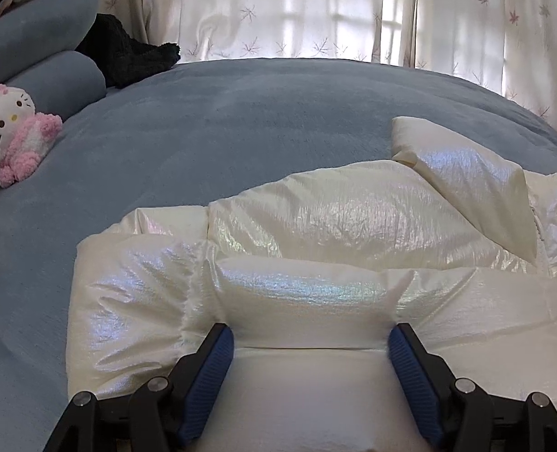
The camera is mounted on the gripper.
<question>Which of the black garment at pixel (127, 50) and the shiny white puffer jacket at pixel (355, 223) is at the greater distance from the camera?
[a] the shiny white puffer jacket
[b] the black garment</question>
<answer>[b]</answer>
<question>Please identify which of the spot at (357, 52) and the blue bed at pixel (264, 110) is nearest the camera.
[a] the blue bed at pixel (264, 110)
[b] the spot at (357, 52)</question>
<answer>[a]</answer>
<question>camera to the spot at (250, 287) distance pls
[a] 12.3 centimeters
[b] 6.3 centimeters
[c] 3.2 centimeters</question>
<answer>[a]</answer>
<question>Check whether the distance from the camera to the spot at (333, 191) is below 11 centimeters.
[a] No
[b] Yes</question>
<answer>[a]</answer>
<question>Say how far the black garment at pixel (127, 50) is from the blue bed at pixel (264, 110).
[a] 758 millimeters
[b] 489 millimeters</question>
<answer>[a]</answer>
